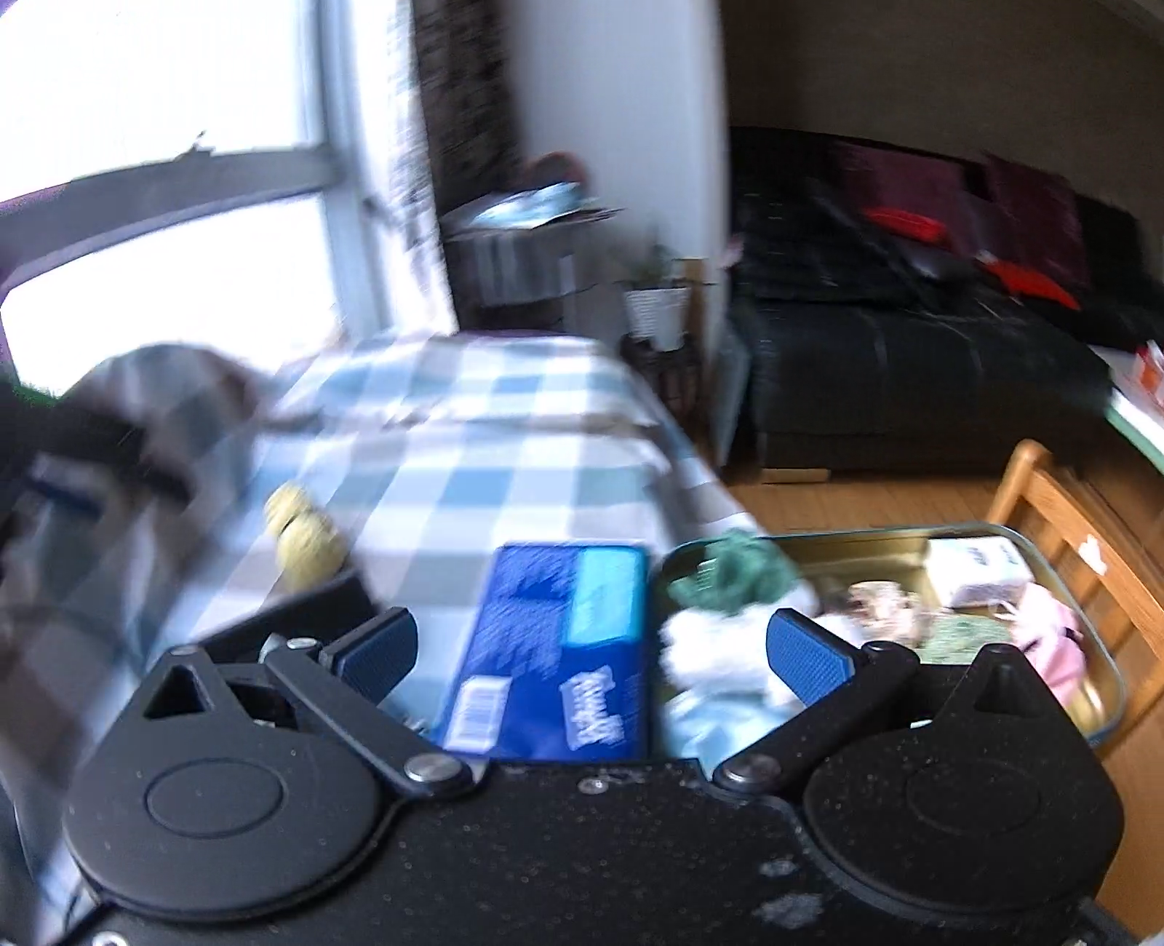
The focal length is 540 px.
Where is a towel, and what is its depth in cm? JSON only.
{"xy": [303, 538], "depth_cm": 37.0}
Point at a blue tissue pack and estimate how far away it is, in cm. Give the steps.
Pixel: (559, 648)
Edge pixels: (467, 649), (650, 655)
Size in the image = √((650 - 467)² + (655 - 649)²) = 183 px
Real size ≈ 9.0 cm
Distance from the camera = focal length · real size / size in the image = 540 · 9.0 / 183 = 26.6 cm
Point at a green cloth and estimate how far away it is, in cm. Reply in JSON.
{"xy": [734, 566], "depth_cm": 28.7}
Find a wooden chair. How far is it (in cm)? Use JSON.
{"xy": [1047, 503], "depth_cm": 30.4}
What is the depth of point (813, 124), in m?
1.824
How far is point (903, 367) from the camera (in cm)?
91.4
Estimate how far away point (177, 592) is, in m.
0.369
